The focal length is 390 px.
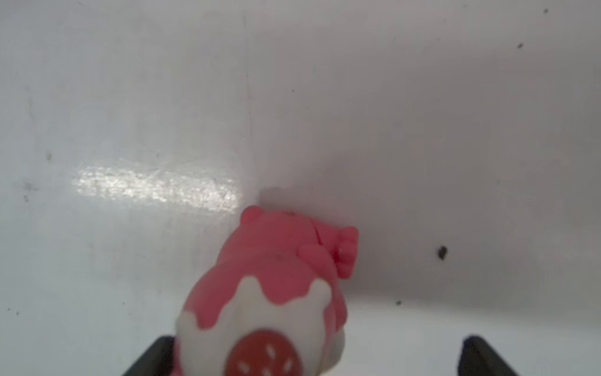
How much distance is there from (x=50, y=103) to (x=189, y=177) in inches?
1.84

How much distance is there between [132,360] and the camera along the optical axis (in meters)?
0.15

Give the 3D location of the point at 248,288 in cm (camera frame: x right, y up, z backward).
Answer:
(-1.0, -1.7, -7.8)

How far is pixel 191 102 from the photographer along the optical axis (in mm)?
117

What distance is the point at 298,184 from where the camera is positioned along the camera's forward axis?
0.404ft

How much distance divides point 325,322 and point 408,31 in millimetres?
75

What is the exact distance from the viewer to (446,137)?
11.4 cm

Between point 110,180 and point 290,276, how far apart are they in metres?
0.08

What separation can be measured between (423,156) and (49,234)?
124mm

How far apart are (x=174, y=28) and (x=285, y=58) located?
0.108 feet

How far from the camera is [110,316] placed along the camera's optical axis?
0.14 metres

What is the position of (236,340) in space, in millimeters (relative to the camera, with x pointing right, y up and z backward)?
(-11, -24, -73)

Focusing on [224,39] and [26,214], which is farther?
[26,214]

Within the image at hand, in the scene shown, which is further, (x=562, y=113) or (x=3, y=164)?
(x=3, y=164)

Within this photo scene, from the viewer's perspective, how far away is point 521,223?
0.12m

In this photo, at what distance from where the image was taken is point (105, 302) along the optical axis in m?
0.14

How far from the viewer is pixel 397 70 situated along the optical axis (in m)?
0.11

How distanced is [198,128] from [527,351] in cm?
12.9

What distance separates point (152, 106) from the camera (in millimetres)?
119

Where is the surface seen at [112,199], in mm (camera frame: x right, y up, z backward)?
(-60, -3, -130)
